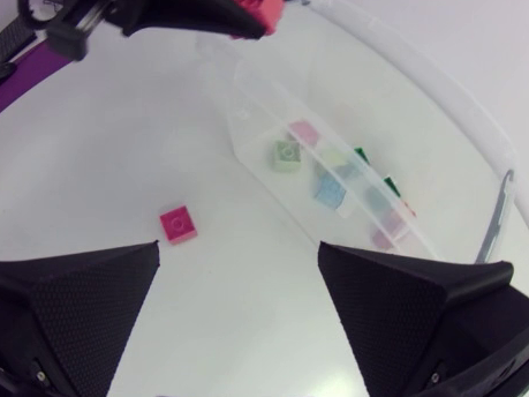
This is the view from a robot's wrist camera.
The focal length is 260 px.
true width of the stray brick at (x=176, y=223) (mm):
33
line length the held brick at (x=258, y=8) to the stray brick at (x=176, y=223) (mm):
222
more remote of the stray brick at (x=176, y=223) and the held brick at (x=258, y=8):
stray brick
